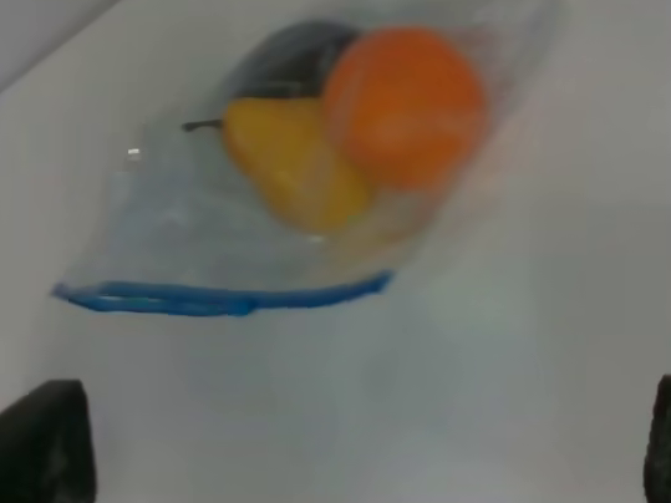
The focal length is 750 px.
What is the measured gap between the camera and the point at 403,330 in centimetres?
37.3

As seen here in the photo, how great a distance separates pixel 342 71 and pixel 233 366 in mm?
199

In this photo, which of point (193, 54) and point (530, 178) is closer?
point (530, 178)

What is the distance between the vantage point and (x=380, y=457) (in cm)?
37.2

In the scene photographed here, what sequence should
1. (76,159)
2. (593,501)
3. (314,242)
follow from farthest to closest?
1. (76,159)
2. (314,242)
3. (593,501)

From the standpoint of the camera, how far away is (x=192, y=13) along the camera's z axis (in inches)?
21.87

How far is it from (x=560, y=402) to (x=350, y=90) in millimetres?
165

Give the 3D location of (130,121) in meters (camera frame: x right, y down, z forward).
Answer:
(-0.163, -0.103, 0.598)

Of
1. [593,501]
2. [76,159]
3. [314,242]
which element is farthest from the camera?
[76,159]

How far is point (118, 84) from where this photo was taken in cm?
61.9

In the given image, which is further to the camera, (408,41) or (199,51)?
(199,51)

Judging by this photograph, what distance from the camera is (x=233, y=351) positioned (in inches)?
18.24

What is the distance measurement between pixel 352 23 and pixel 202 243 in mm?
173

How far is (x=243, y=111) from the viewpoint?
1.231 feet

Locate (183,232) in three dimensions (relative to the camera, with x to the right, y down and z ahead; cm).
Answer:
(-10.3, -1.3, 50.9)

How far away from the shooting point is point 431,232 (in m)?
0.368

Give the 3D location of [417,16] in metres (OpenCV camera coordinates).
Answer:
(0.043, -0.124, 0.396)

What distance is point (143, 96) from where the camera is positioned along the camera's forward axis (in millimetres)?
588

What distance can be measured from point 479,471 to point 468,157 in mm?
139

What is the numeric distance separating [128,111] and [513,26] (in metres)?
0.351

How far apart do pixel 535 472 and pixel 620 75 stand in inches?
6.60

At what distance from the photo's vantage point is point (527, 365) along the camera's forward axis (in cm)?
32.1
